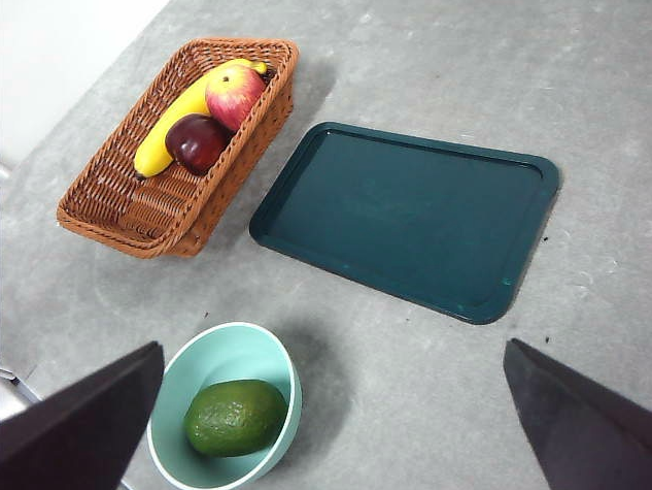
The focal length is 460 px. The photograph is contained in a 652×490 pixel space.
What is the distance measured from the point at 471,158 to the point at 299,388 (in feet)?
0.847

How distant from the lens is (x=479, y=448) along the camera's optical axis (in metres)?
0.316

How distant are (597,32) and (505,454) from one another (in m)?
0.410

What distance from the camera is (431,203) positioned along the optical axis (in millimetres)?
423

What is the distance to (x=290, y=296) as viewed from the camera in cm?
43.2

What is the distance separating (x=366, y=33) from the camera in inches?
23.27

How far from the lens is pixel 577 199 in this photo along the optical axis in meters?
0.379

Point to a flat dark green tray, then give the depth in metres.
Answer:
(408,214), 0.427 metres

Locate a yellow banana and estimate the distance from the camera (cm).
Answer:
[153,153], 53.3 cm

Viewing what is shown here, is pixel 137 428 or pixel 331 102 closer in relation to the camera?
pixel 137 428

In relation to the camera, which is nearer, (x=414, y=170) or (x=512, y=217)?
(x=512, y=217)

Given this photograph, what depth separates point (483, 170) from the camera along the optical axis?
0.421 m

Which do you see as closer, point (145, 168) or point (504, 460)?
point (504, 460)

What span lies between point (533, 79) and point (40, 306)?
59.1cm

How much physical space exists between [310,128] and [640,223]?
33.9 cm

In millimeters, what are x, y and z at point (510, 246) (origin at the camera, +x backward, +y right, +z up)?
(-375, 150, -1)

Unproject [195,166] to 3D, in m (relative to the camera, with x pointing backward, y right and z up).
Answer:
(-0.507, -0.142, 0.085)

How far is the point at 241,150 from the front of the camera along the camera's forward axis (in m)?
0.493

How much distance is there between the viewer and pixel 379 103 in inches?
20.37
